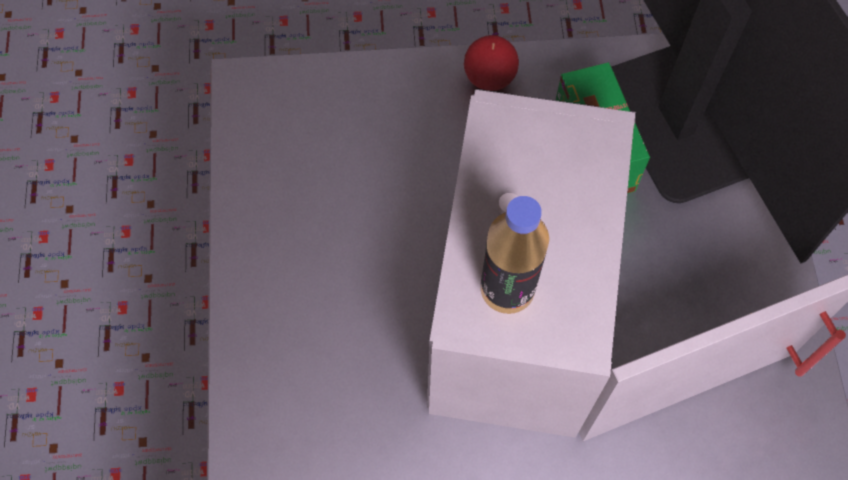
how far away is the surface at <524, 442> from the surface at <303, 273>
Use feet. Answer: 1.1
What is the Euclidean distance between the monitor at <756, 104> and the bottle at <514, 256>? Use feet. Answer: 1.5
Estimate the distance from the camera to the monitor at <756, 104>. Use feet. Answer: 4.1
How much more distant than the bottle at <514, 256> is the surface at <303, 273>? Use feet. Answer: 1.3
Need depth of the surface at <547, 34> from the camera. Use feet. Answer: 7.9
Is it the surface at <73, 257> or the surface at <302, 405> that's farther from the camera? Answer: surface at <73, 257>
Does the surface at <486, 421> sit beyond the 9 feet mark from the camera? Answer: no
